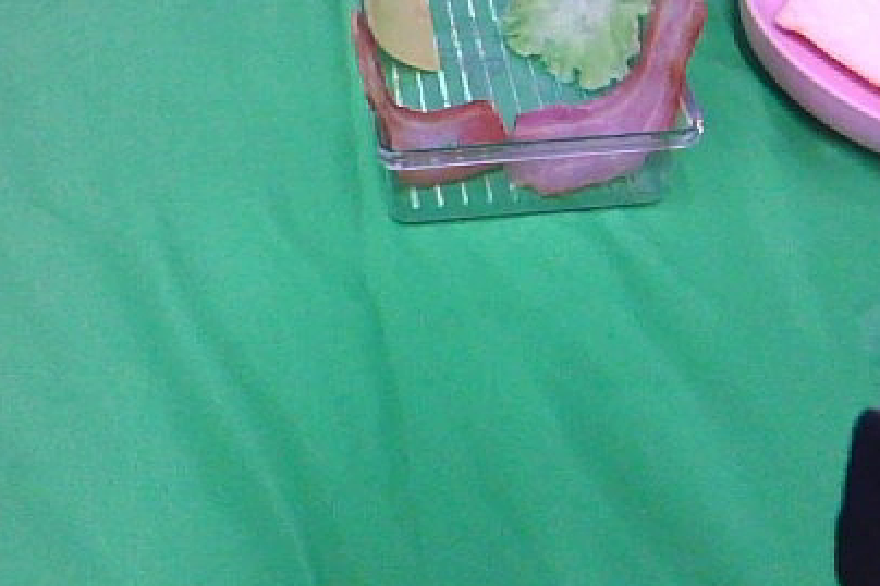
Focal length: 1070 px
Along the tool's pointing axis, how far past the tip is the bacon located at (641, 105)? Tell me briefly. Estimated 35.4 centimetres.
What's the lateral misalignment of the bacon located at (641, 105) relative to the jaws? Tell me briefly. Around 10.6 centimetres right.
